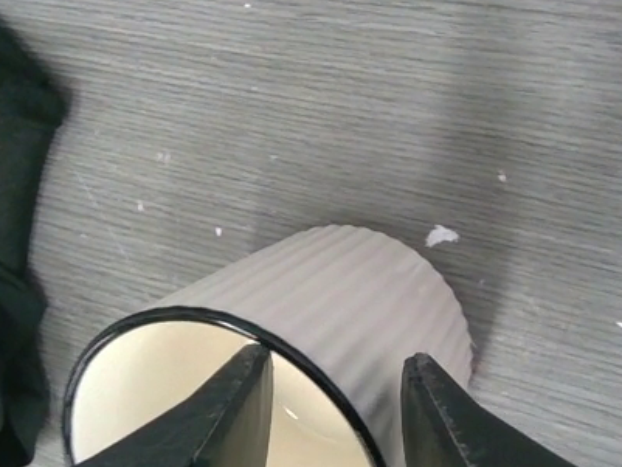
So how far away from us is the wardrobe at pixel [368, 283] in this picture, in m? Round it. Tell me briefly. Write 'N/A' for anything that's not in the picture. N/A
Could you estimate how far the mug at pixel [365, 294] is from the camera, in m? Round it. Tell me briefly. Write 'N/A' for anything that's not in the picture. About 0.17 metres from the camera.
